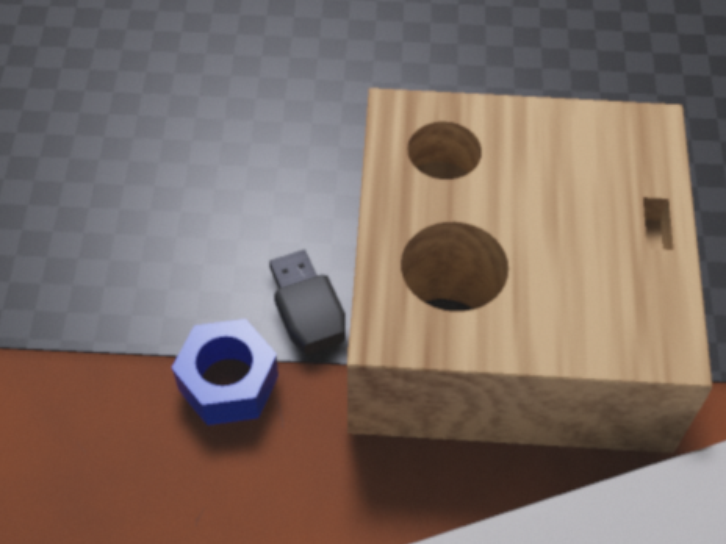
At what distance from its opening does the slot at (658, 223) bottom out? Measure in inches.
0.4 inches.

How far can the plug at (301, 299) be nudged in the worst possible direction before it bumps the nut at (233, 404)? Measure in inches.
0.4 inches.

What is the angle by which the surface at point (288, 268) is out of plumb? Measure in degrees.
90°.

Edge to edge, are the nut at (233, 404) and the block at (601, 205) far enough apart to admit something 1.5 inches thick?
No.

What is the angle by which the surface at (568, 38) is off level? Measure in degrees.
0°.

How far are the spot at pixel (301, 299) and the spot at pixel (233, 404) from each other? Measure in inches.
1.6 inches.

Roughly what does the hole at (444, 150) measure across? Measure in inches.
0.9 inches.

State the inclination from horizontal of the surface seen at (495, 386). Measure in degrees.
90°.

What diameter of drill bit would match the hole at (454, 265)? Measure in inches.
1.2 inches.

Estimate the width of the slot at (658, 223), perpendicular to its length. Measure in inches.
0.3 inches.

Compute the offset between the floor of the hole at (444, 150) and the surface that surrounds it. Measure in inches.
0.7 inches.

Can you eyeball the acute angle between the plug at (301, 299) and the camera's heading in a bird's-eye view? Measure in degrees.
23°.

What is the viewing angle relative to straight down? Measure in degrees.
33°.

